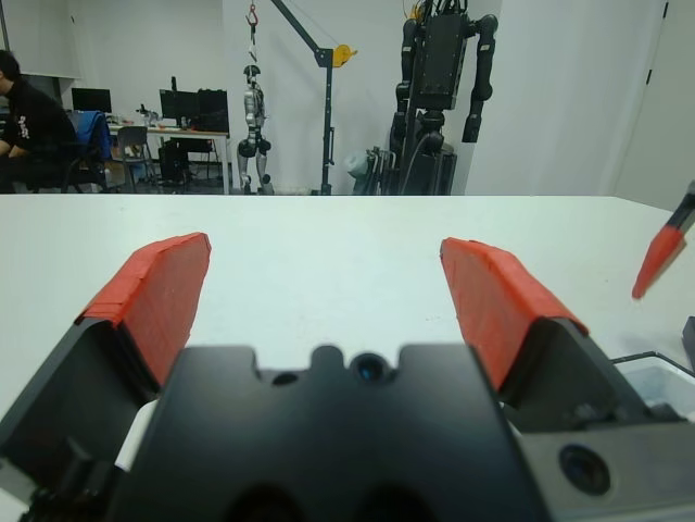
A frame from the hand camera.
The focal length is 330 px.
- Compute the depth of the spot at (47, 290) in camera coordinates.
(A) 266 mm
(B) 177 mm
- A
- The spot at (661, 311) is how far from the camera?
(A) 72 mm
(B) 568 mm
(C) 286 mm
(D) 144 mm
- C
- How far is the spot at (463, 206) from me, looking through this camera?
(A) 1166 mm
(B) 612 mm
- B
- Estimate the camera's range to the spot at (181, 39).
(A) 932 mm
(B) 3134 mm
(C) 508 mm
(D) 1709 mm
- B
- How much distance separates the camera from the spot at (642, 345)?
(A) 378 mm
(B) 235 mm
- B
